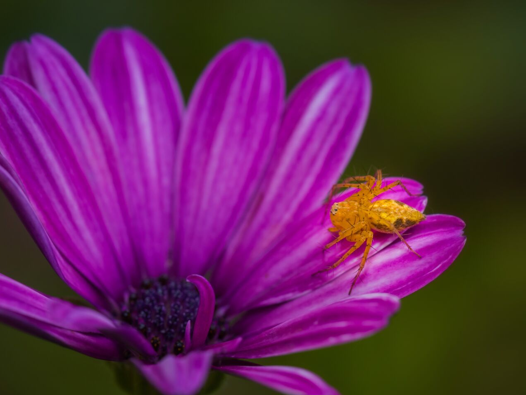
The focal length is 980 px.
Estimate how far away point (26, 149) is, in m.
0.09
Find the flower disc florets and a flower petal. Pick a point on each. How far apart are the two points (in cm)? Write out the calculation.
Flower disc florets: pixel (165, 313), depth ~ 10.3 cm
Flower petal: pixel (84, 136), depth ~ 10.1 cm
Offset in the image plane ~ 2.0 cm
Depth offset = 10.3 - 10.1 = 0.2 cm
Distance = sqrt(offset in the image plane**2 + depth offset**2) = sqrt(2.0**2 + 0.2**2) = 2.0 cm
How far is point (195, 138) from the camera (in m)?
0.11
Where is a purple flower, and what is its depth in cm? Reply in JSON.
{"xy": [189, 211], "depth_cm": 10.8}
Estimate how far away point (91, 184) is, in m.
0.10
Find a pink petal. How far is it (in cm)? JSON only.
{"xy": [142, 133], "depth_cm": 10.6}
